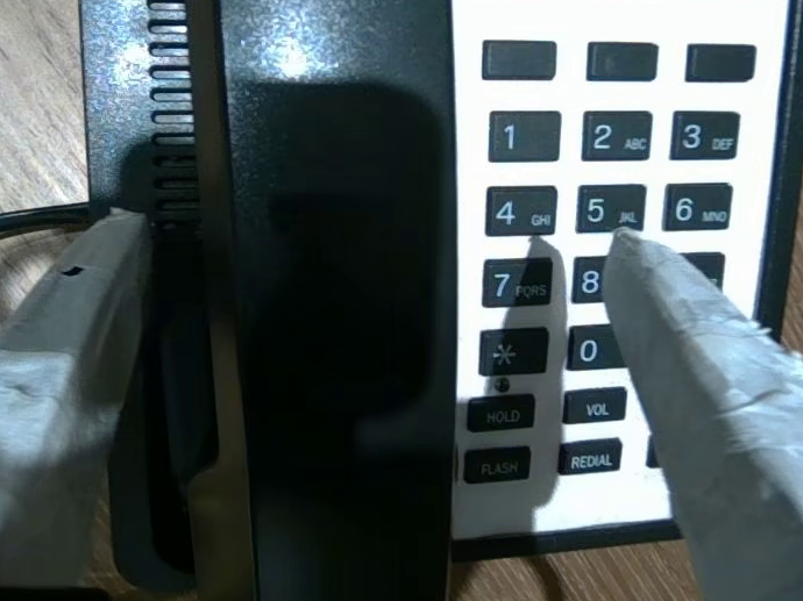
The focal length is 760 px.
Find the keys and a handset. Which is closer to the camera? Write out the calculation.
Keys: at (591, 202), depth ≈ 14.3 cm
Handset: at (325, 237), depth ≈ 11.1 cm
Compare the depths: 11.1 < 14.3
Closer to the camera: handset
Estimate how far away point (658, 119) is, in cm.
14.1
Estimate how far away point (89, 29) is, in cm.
13.6
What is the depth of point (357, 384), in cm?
11.4
